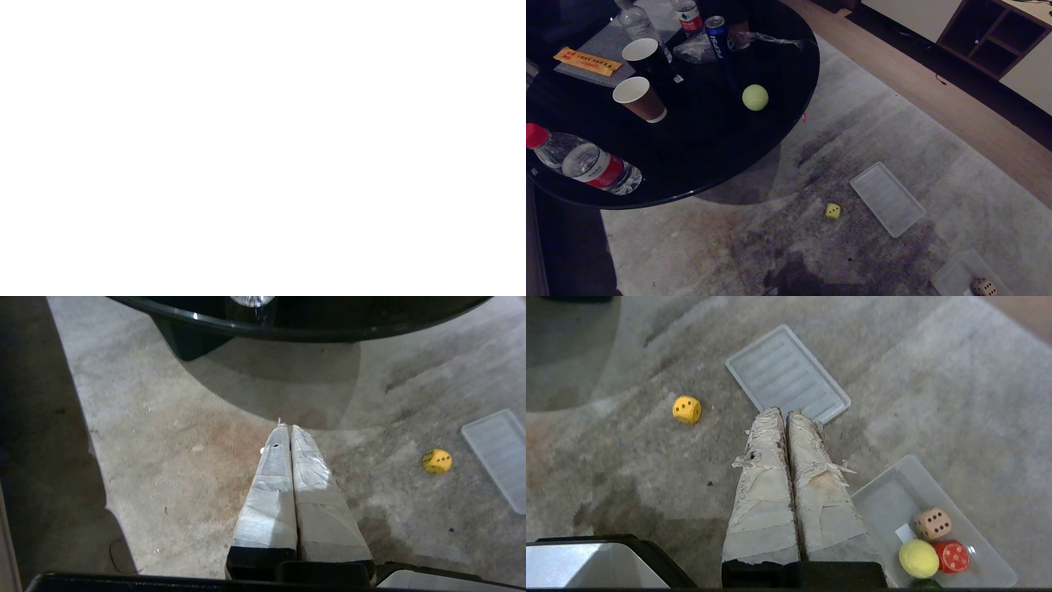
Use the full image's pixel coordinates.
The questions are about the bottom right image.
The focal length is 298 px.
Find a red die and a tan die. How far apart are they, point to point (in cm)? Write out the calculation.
Red die: at (952, 556), depth ≈ 51.7 cm
Tan die: at (933, 522), depth ≈ 53.7 cm
Gap in the image plane ≈ 5.9 cm
Depth gap = 53.7 - 51.7 = 2.0 cm
Total distance = √(gap in the image plane² + depth gap²) = √(5.9² + 2.0²) = 6.2 cm
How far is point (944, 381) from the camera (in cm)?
66.7
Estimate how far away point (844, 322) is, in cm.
73.6
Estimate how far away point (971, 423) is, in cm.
63.4
